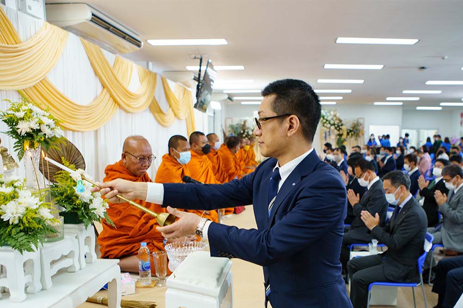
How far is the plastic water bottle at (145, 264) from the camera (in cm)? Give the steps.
Edges: (144, 241), (145, 287)
Actual size ≈ 28.8 cm
Size in the image = sqrt((145 - 144)^2 + (287 - 241)^2) = 46 px
Focal length ≈ 420 px
Depth = focal length * actual size / size in the image = 420 * 28.8 / 46 = 263.0 cm
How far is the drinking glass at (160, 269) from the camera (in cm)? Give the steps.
Edges: (158, 251), (164, 286)
Actual size ≈ 22.8 cm
Size in the image = sqrt((164 - 158)^2 + (286 - 251)^2) = 36 px
Depth = focal length * actual size / size in the image = 420 * 22.8 / 36 = 266.0 cm
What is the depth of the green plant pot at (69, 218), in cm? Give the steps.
Edges: (59, 213), (82, 222)
Actual size ≈ 11.6 cm
Size in the image = sqrt((82 - 59)^2 + (222 - 213)^2) = 25 px
Depth = focal length * actual size / size in the image = 420 * 11.6 / 25 = 194.9 cm
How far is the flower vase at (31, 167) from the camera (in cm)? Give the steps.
Edges: (30, 148), (35, 190)
Actual size ≈ 19.3 cm
Size in the image = sqrt((35 - 30)^2 + (190 - 148)^2) = 42 px
Depth = focal length * actual size / size in the image = 420 * 19.3 / 42 = 193.0 cm
